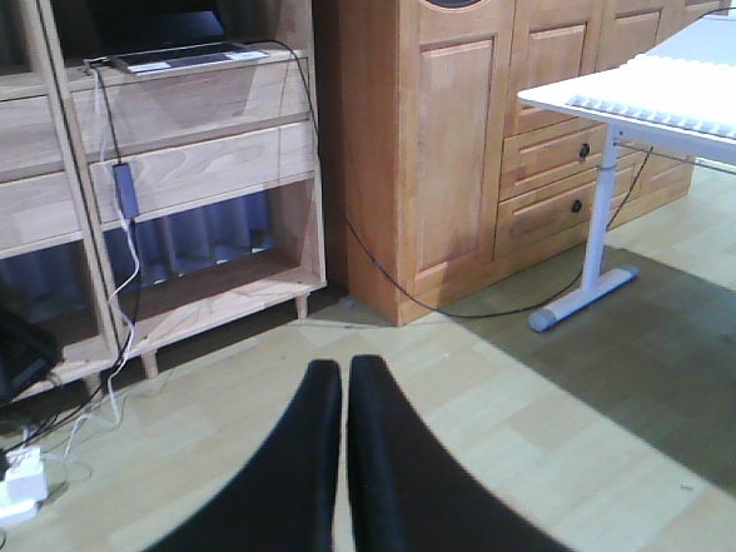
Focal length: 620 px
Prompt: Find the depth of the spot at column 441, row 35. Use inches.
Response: I'd estimate 57.3 in.

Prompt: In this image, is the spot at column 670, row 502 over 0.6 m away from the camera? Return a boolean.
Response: True

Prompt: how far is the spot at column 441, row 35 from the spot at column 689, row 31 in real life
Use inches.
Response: Roughly 26.3 in in a straight line.

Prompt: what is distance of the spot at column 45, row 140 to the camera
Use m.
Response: Maybe 1.195 m.

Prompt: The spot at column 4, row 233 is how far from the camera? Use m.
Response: It's about 1.219 m away.

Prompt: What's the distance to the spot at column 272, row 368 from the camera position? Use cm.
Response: The spot at column 272, row 368 sits about 163.1 cm away.

